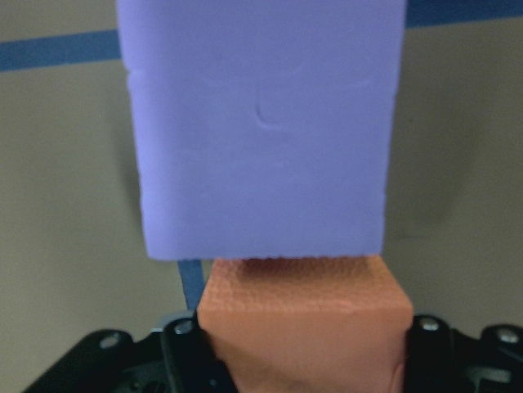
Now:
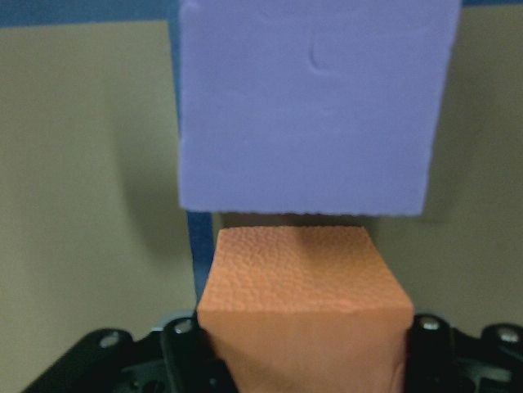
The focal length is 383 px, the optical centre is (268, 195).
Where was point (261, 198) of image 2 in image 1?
[223, 246]
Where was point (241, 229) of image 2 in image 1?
hidden
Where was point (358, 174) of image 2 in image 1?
[315, 220]
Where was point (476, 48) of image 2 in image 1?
[447, 63]
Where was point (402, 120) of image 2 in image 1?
[353, 167]
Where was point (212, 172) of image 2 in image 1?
[174, 225]
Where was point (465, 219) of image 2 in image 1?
[448, 231]
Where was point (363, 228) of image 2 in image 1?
hidden
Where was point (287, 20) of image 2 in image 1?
[231, 80]
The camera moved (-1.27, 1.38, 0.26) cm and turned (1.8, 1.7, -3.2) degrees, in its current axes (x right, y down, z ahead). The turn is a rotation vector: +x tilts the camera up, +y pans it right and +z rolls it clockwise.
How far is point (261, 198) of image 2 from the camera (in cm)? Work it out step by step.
Same point in image 1: (223, 246)
Lens distortion: small
Without the rotation = (223, 246) rotated by (-1.8, -1.7, 3.2) degrees = (208, 256)
Disparity in y = 256 - 198 = 58 px
Pixels from centre = 256 - 195 = 61 px
Depth = (focal length * move down - pixels from centre * move ahead) / disparity = (383 * 1.38 - 61 * 0.26) / 58 = (528.54 - 15.86) / 58 = 512.68 / 58 = 8.8 cm
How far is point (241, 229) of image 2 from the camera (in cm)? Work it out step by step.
Same point in image 1: hidden, so can't triangulate
Estimated depth ≈ 15.1 cm
